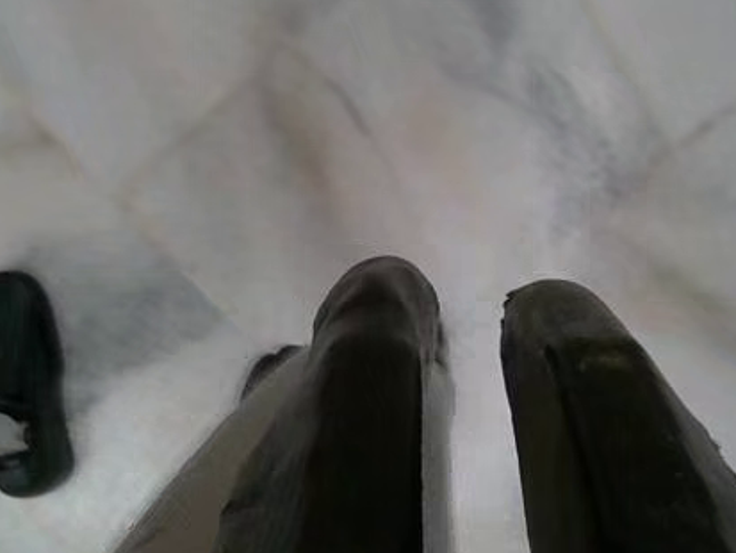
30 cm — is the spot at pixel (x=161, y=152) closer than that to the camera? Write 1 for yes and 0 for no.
0
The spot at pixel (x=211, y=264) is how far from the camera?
0.641 m
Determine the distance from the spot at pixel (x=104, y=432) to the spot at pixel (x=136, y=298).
0.122 m
